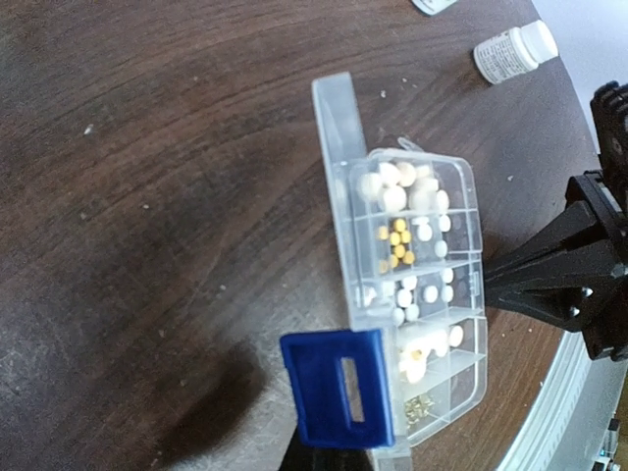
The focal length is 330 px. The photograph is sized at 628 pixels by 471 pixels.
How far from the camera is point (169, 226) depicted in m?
0.099

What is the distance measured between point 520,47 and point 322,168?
6.91 inches

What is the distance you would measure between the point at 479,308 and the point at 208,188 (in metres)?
0.137

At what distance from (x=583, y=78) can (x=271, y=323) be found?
1.991 ft

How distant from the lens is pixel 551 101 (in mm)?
293

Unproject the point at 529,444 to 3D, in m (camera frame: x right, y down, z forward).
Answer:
(0.190, 0.183, 0.226)

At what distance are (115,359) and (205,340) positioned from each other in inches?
1.24

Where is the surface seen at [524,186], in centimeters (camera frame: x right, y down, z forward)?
(15.8, -4.6, 22.3)

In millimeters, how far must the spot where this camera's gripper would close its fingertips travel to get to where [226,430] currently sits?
39

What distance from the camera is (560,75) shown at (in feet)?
1.122

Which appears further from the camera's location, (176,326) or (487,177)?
(487,177)

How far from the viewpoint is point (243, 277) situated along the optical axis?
11.1 cm

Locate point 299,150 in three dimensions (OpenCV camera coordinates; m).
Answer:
(-0.009, -0.037, 0.125)

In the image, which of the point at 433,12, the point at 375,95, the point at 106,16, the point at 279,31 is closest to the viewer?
the point at 106,16

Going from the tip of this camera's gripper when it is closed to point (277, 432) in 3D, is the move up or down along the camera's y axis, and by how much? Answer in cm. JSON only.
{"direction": "down", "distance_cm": 1.9}

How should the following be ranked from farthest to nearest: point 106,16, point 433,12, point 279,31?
point 433,12
point 279,31
point 106,16

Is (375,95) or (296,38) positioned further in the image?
(375,95)

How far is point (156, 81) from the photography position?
3.82 inches

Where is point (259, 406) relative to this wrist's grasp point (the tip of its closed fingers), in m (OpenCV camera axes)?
(-0.024, 0.006, 0.017)

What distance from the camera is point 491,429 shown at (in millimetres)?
188

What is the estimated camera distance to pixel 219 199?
0.108 meters

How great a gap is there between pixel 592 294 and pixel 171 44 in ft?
0.725

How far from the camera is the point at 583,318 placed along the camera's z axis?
0.145m

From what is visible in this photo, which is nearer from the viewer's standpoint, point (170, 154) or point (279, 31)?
point (170, 154)

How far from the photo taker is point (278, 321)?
0.381 ft

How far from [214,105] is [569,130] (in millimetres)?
418

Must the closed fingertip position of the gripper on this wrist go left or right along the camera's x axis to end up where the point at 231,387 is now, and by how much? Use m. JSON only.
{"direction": "left", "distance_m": 0.033}
